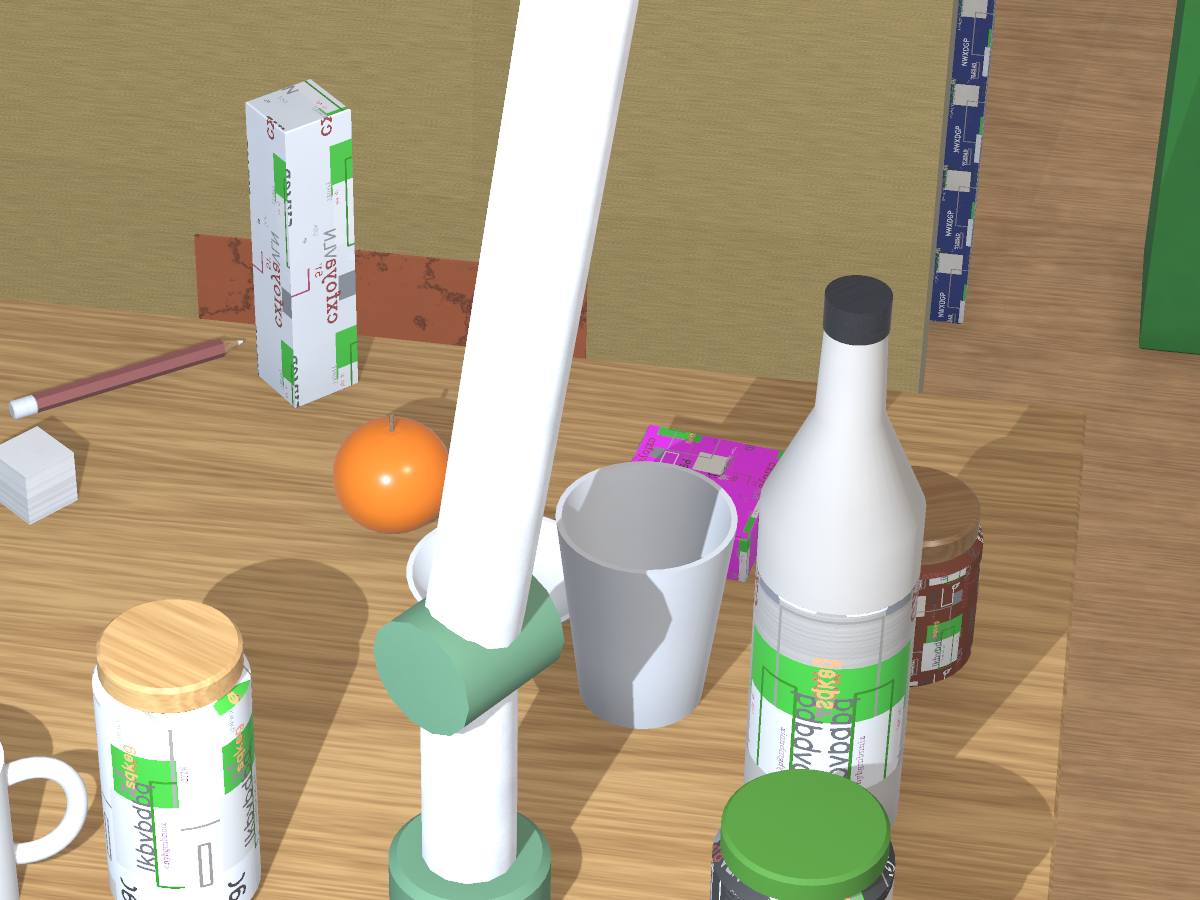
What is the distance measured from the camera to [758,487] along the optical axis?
1.908m

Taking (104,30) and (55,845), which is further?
(104,30)

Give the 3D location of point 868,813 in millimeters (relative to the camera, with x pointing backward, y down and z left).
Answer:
(-1587, 161, -119)

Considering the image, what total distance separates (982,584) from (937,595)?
0.374 ft

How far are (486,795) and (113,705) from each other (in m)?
0.172

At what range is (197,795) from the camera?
1621 millimetres

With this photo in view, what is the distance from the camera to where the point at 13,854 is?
167.1 centimetres

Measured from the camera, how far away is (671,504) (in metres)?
1.795

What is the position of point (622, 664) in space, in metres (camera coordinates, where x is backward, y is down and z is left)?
(-1.764, 0.105, -0.011)

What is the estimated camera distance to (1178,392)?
11.171 feet

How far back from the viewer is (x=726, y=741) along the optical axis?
5.869 feet

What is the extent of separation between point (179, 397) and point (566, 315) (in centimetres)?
61.1

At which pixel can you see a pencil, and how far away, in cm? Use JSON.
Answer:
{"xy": [121, 377], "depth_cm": 201.0}

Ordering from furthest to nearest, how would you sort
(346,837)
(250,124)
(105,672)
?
(250,124) > (346,837) > (105,672)

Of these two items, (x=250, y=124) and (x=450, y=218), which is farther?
(x=450, y=218)

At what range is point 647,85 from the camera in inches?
117.72

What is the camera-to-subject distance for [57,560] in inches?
74.52

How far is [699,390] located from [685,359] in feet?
3.699

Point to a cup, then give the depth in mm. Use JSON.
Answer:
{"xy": [639, 612], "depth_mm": 1737}
